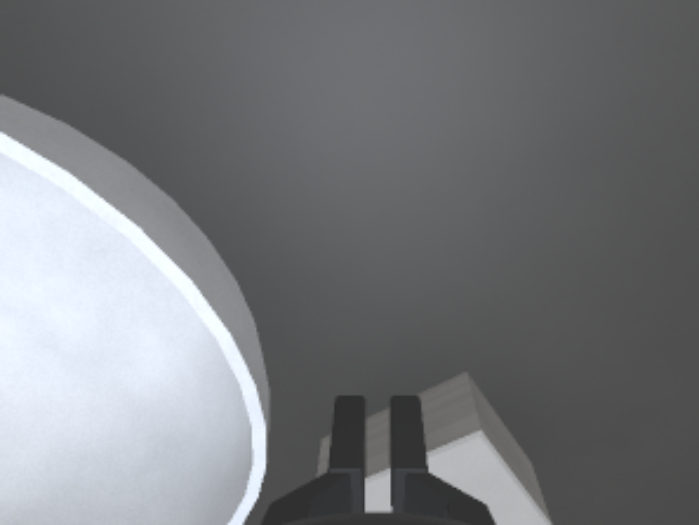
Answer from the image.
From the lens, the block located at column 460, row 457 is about 13.6 centimetres away.
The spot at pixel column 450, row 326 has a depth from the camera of 15.0 centimetres.
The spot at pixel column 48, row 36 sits 12.0 centimetres from the camera.
